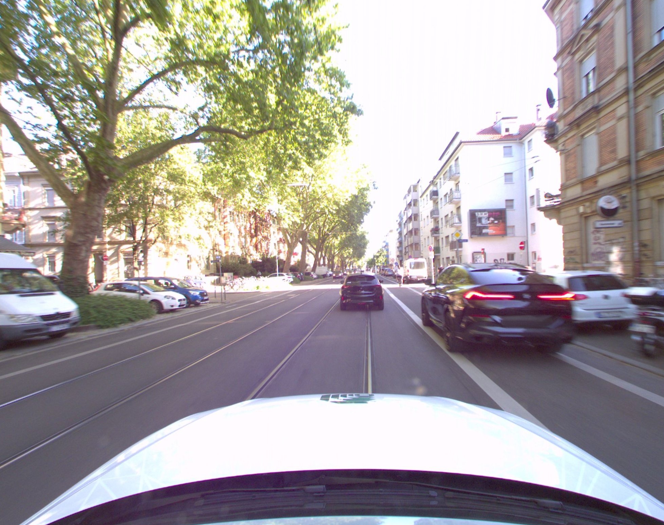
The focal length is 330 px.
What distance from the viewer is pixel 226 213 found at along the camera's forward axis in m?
51.2

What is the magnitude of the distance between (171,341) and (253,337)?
1911mm

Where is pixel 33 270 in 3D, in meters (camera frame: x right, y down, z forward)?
(-8.36, 0.23, 9.53)

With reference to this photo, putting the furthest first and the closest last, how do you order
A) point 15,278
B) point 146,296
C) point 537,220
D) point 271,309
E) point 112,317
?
point 537,220 → point 146,296 → point 271,309 → point 112,317 → point 15,278

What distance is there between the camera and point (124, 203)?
30500 millimetres

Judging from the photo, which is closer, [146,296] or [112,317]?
[112,317]

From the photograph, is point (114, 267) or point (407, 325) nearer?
point (407, 325)

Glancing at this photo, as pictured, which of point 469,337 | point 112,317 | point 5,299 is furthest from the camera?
point 112,317

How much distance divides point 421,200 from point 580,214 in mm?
47147

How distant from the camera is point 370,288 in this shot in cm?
1208

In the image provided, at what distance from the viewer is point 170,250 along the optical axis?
37092 millimetres

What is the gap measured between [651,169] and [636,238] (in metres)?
2.55

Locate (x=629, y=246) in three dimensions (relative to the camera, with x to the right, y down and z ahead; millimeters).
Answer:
(11847, -621, 12724)

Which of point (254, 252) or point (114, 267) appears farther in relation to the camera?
point (254, 252)

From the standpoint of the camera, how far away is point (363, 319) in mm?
10323

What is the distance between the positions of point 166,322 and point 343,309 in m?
6.54

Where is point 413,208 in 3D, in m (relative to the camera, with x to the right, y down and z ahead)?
(15.57, -10.16, 62.74)

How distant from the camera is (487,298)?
4939mm

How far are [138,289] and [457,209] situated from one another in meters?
33.4

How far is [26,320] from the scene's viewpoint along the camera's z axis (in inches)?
329

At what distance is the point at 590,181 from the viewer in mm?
15019

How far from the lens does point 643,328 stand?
17.3ft

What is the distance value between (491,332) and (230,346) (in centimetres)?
507
